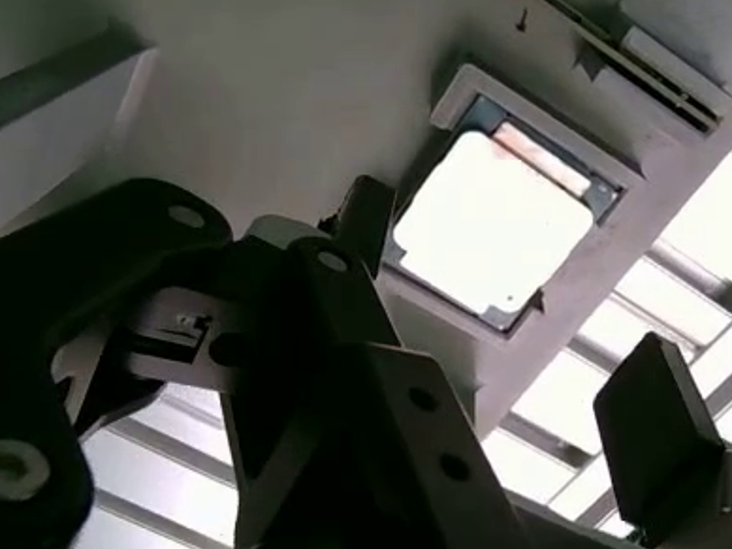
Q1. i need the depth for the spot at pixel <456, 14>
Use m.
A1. 0.189 m.

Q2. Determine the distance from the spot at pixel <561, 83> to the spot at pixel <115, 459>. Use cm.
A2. I get 20.6 cm.

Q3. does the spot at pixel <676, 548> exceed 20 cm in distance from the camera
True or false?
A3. false

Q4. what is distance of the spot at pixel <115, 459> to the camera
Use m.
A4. 0.283 m or so.

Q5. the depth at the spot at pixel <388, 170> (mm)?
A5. 210 mm, roughly.

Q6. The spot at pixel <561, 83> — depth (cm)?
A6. Its depth is about 19.2 cm.

